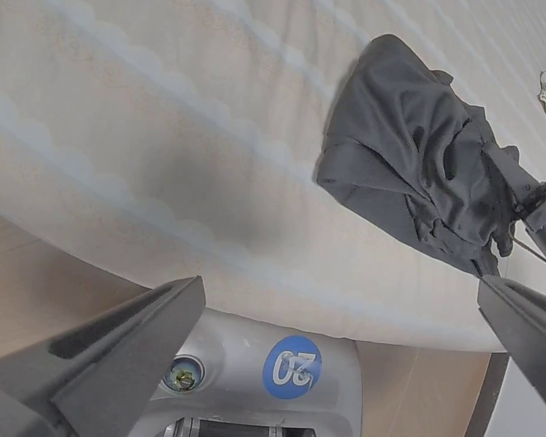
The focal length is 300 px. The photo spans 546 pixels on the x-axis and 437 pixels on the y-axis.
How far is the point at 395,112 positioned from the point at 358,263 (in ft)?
0.43

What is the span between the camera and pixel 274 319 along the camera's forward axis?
0.810ft

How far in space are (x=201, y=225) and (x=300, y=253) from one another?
0.08 meters

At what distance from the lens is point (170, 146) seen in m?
0.19

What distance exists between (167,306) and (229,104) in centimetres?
15.2

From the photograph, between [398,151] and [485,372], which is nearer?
[398,151]

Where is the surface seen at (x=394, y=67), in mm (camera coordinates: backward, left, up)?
(-220, -102, 127)

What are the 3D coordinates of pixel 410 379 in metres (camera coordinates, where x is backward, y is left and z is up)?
(-0.923, -0.427, -0.569)

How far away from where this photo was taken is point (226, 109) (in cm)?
20.0

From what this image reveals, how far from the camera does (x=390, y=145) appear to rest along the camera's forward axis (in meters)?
0.22

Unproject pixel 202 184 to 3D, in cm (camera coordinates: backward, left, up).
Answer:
(-19.9, 4.7, 2.1)

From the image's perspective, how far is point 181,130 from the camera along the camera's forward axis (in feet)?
0.62

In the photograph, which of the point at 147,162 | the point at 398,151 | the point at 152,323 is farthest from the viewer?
the point at 398,151

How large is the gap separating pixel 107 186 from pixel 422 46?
13.66 inches

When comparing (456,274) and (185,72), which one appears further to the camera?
(456,274)

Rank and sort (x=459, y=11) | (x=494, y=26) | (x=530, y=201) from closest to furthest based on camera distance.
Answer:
1. (x=530, y=201)
2. (x=459, y=11)
3. (x=494, y=26)

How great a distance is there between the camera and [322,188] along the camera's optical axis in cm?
23.5

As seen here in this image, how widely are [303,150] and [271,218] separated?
0.186 feet

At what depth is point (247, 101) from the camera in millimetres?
205

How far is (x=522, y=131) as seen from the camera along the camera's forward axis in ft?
1.33

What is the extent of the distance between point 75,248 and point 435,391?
1245 millimetres

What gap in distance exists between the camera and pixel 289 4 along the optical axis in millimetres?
211

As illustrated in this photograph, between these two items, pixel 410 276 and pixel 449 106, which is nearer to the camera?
pixel 449 106
